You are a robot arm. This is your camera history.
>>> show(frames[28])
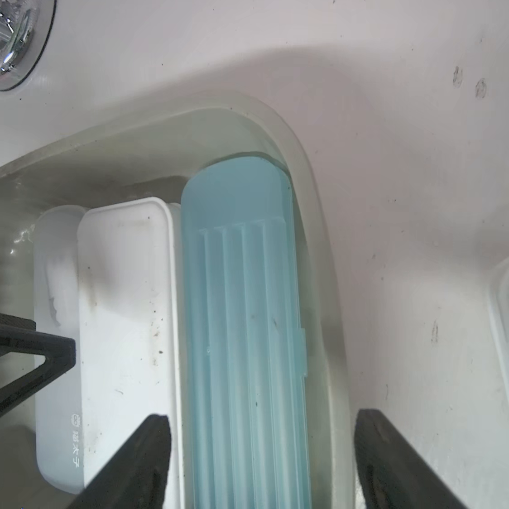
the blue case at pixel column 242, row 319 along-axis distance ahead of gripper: 7.4 cm
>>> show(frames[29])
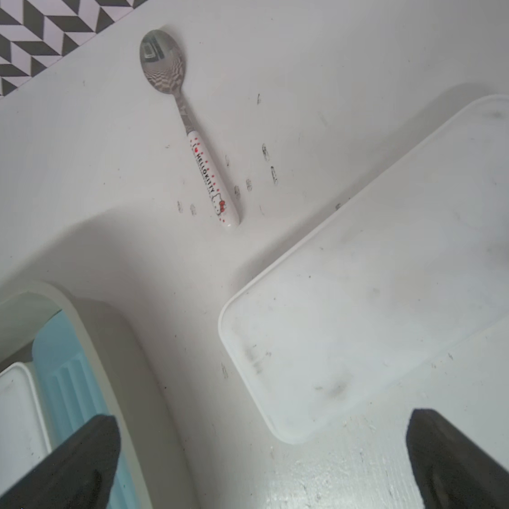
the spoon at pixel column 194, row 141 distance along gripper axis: 18.9 cm
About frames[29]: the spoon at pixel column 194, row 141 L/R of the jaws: left
